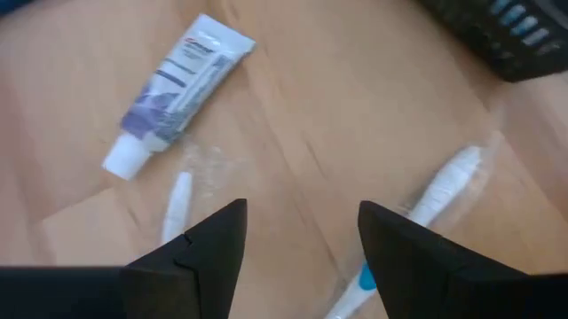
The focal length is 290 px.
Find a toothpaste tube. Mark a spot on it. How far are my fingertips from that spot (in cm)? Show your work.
Where the fingertips would meet: at (309, 210), depth: about 10.9 cm
Toothpaste tube: at (211, 47), depth: about 15.6 cm
Ahead = object depth - fingertip depth = 15.6 - 10.9 = 4.7 cm
Right of the fingertips: about -4.8 cm
Down from the fingertips: about -8.0 cm
Straight-line distance = sqrt(ahead^2 + right^2 + down^2) = sqrt(4.7^2 + (-4.8)^2 + (-8.0)^2) = 10.4 cm
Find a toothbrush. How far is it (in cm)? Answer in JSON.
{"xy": [450, 181], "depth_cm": 14.3}
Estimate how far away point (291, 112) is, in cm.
15.9
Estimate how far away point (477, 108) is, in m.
0.157
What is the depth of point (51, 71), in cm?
16.4
